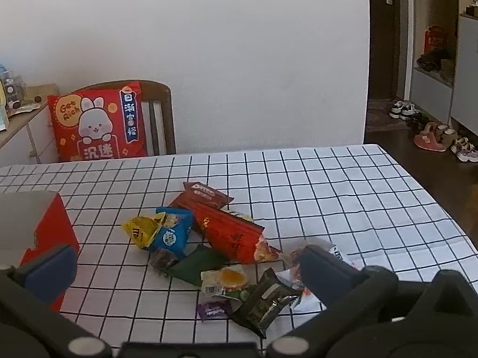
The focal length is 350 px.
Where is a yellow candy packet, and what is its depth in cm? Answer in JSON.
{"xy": [142, 231], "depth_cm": 47.3}
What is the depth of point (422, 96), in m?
2.419
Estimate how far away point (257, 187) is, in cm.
61.3
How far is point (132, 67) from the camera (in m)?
1.277
